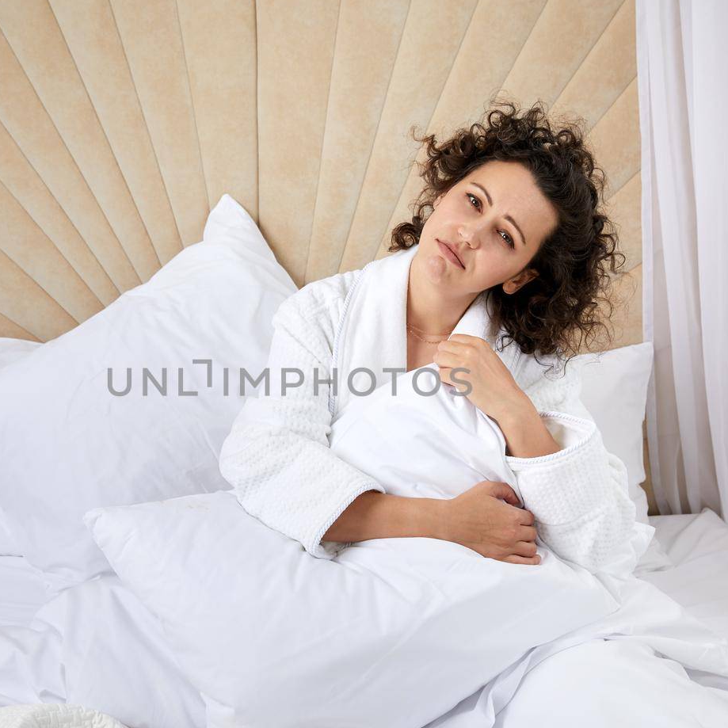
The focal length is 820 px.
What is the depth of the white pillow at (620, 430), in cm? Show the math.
Edges: (647, 342), (640, 521)
Real span ≈ 33.2 cm
Span in the image = √((647 − 640)² + (521 − 342)²) = 179 px
Distance from the camera = focal length × real span ÷ span in the image = 820 × 33.2 ÷ 179 = 152.1 cm
